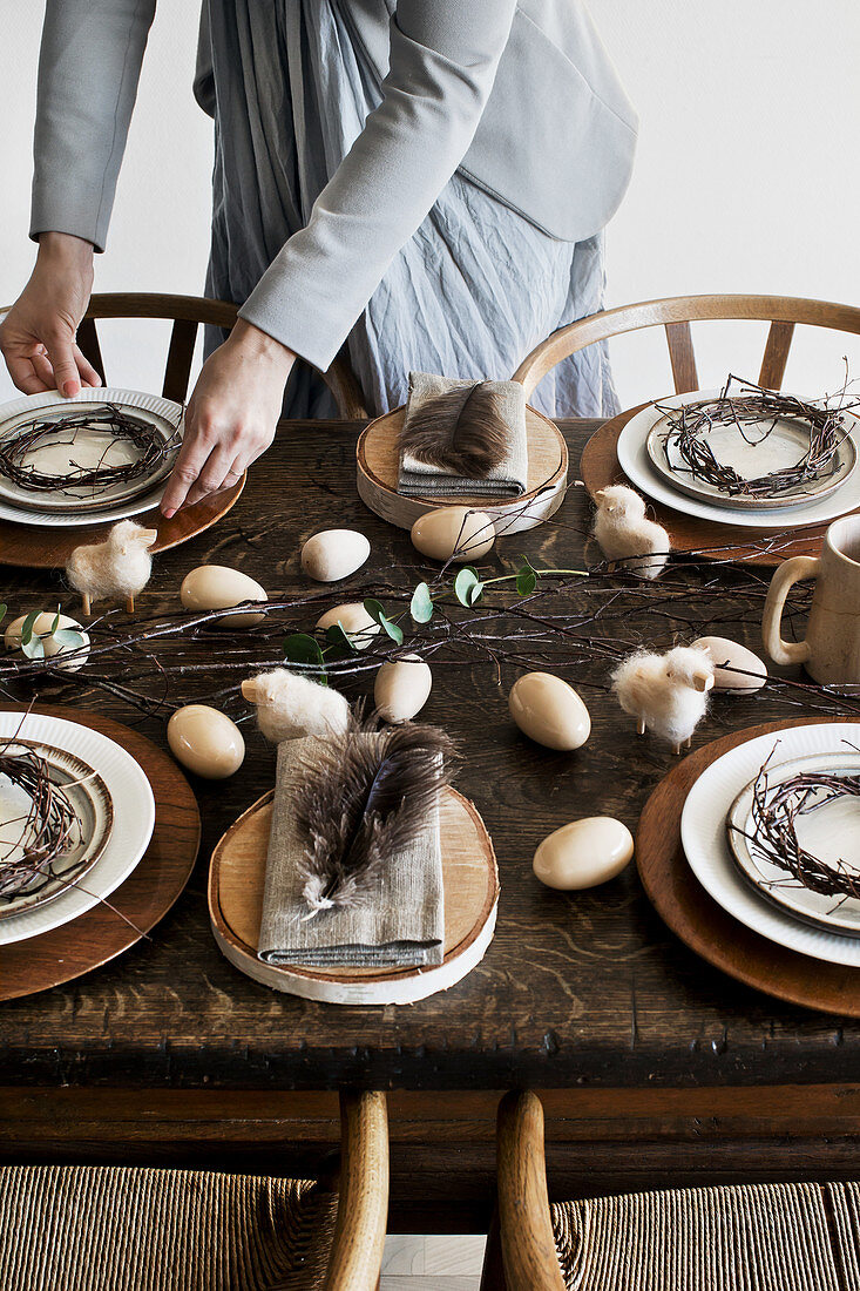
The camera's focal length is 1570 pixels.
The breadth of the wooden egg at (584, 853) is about 4.4 centimetres.
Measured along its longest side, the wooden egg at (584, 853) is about 6.8 centimetres.
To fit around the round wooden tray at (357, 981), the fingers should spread 18.1 centimetres.
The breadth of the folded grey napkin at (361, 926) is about 13.1 centimetres.
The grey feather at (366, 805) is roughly 8.5 centimetres across.
